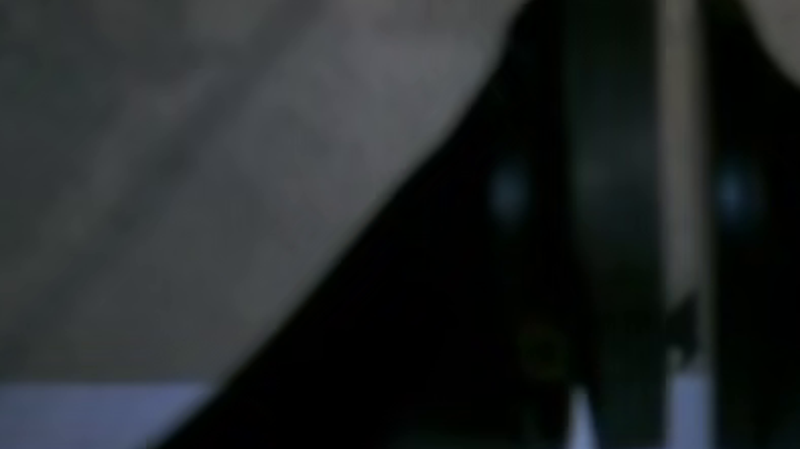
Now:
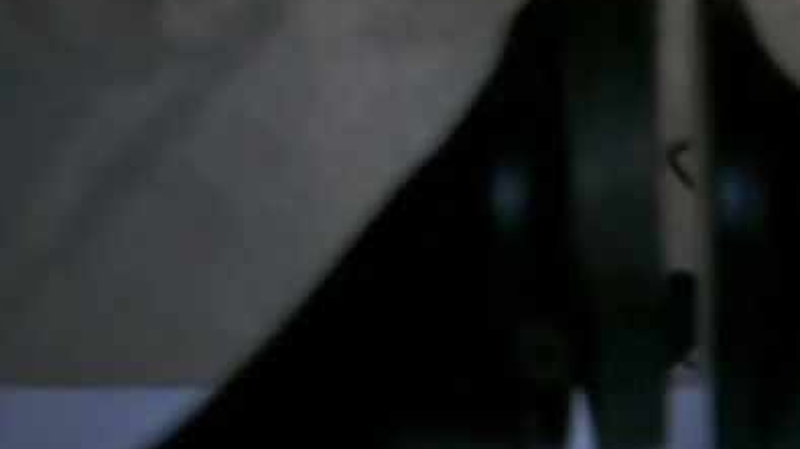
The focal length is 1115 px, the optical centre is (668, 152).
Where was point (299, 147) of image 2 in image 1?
[341, 136]
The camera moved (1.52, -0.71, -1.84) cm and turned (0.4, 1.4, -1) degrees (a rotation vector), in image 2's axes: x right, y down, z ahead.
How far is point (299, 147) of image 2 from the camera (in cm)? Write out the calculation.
In image 1: (341, 136)
Lens distortion: small
Corrected for the turn = (341, 136) rotated by (-0.4, -1.4, 1) degrees = (311, 138)
Parallax in x = 311 - 299 = 12 px
Pixels from centre = 311 - 668 = -357 px
Depth = (focal length * move right - pixels from centre * move ahead) / parallax = (1115 * 1.52 - (-357) * (-1.84)) / 12 = (1694.8 - 656.88) / 12 = 1037.92 / 12 = 86.5 cm
